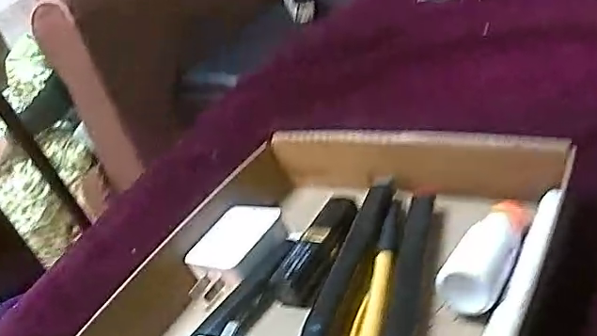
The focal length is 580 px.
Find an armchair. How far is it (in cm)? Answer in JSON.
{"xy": [160, 5], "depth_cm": 137.5}
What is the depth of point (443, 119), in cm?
40.0
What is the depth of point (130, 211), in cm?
44.2
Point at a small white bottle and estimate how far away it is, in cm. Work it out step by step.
Pixel: (484, 254)
Endpoints: (459, 242), (513, 273)
Size in the image = √((513 - 459)² + (273 - 242)²) = 62 px
True size ≈ 2.8 cm
Distance = focal length × true size / size in the image = 580 × 2.8 / 62 = 26.2 cm
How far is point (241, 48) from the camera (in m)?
1.497
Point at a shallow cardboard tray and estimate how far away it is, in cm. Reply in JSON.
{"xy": [425, 147], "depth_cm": 31.4}
